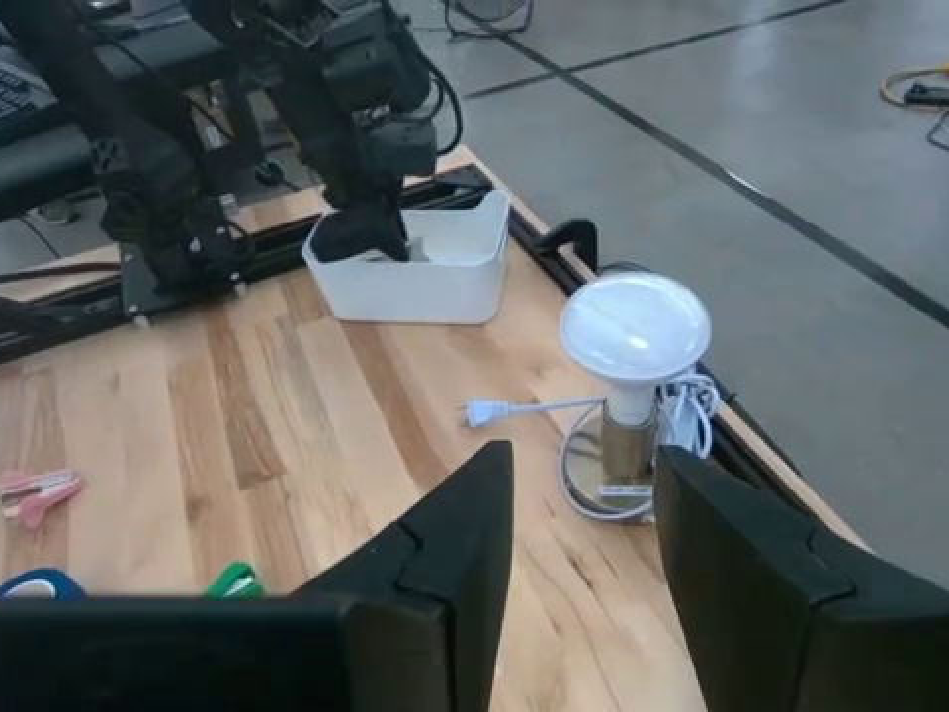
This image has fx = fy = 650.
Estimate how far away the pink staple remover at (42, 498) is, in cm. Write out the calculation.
Real span: about 5.8 cm
Edges: (1, 500), (70, 497)
Span in pixels = sqrt((70 - 1)^2 + (500 - 497)^2) = 69 px
Distance from the camera = focal length * real span / span in pixels = 650 * 5.8 / 69 = 54.6 cm
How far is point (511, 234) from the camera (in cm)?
77.3
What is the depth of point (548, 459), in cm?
53.9
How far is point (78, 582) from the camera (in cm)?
48.0
